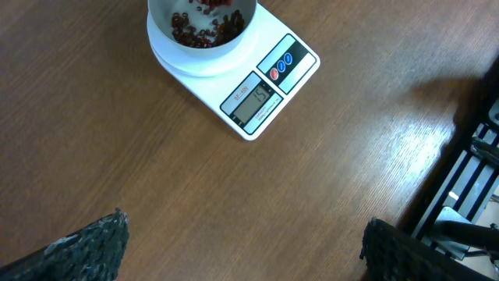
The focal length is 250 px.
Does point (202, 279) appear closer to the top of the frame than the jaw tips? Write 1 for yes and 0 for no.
0
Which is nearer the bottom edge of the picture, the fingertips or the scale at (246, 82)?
the fingertips
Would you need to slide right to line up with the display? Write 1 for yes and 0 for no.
1
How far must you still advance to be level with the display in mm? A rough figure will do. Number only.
251
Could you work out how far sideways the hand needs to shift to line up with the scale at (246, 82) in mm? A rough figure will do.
left by 4
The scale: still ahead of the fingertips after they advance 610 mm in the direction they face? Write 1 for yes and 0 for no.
0
